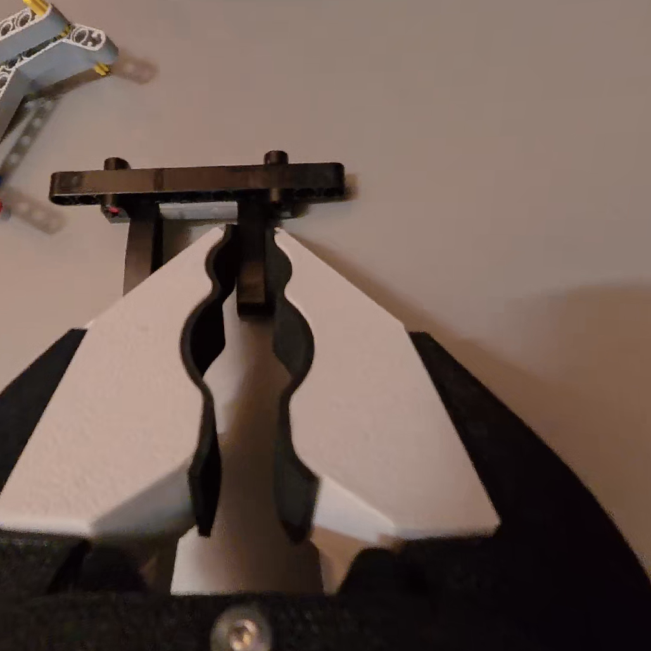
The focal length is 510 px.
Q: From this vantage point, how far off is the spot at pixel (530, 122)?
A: ~15cm.
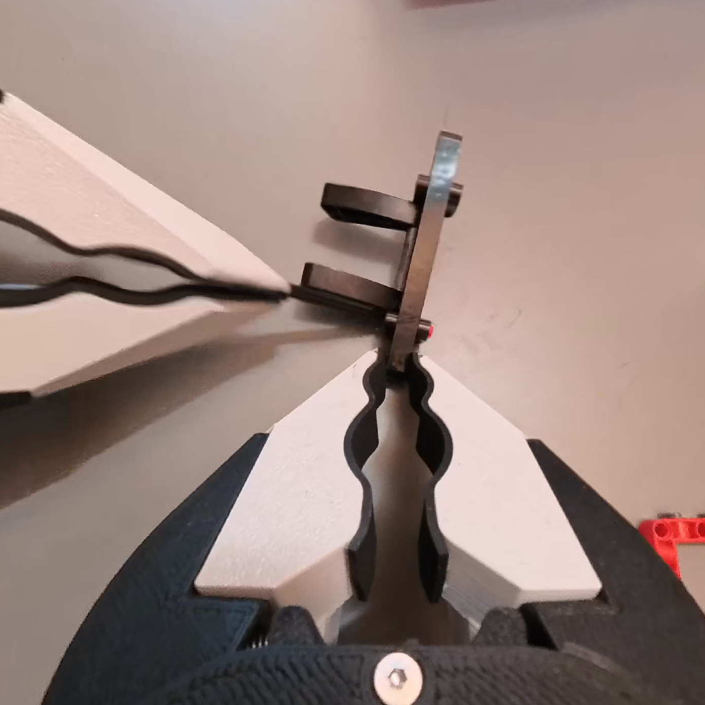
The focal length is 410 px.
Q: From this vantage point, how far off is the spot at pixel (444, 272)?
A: ~17cm.
